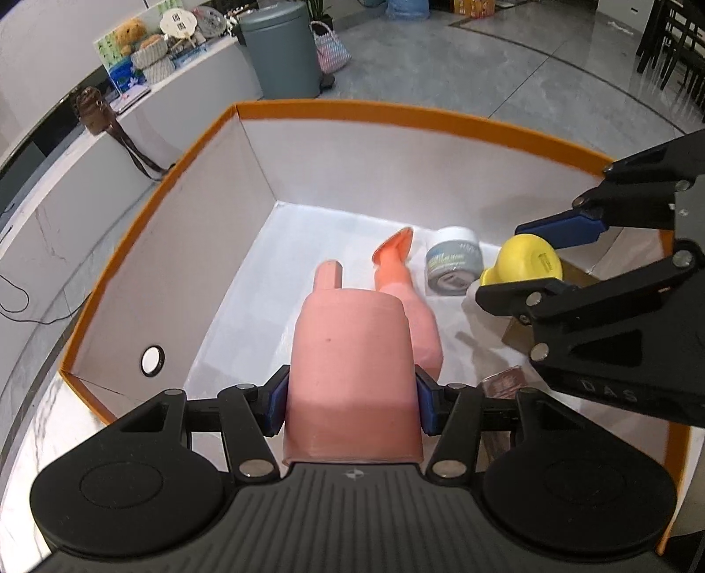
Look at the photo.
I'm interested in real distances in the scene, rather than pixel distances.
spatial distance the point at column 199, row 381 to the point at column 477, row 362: 201 mm.
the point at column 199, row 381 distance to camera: 223 mm.
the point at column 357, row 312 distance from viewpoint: 119 mm.
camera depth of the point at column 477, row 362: 206 mm.
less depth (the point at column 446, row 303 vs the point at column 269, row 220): The point at column 446, row 303.
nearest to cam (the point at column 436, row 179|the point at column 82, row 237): The point at column 436, row 179.
